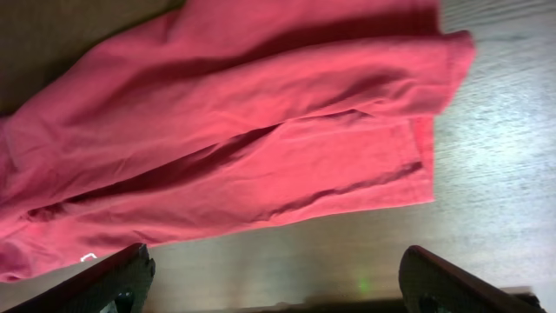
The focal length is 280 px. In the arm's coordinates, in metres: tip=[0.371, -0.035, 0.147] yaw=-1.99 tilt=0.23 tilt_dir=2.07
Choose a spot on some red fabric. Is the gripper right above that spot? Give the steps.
Red fabric: at (236, 121)
Going straight down, the gripper lands at: (302, 99)
Gap right in the picture ≈ -0.051 m
Gap up in the picture ≈ -0.024 m
Picture right, in the arm's axes = (cos(yaw), sin(yaw)) = (cos(-1.99), sin(-1.99)) = (-0.407, -0.913)
Picture up, in the arm's axes = (-sin(yaw), cos(yaw)) = (0.913, -0.407)
Move = gap right × picture right + gap up × picture up = -0.051 × (-0.407, -0.913) + (-0.024) × (0.913, -0.407) = (-0.001, 0.056) m
Target = tip + move = (0.371, -0.035) + (-0.001, 0.056) = (0.370, 0.021) m
Distance to move = √((-0.001)² + 0.056²) = 0.056 m
Lined up (within 0.02 m)? 0.056 ≥ 0.02, so no
